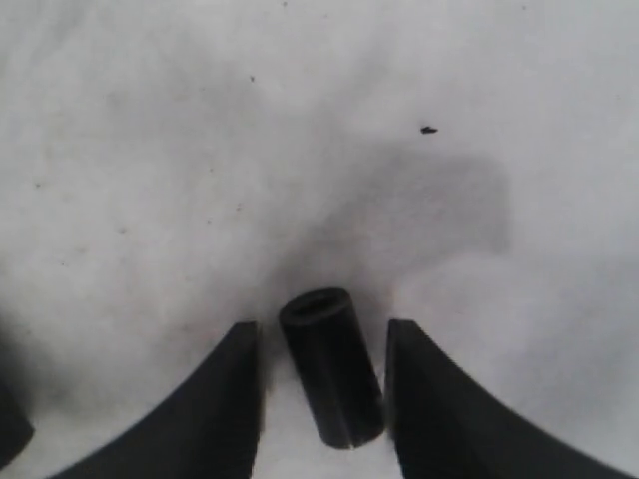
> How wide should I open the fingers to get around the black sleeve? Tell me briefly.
It measures about 18 mm.
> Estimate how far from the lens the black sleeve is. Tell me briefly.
About 116 mm from the camera.
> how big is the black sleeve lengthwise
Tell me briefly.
close to 38 mm
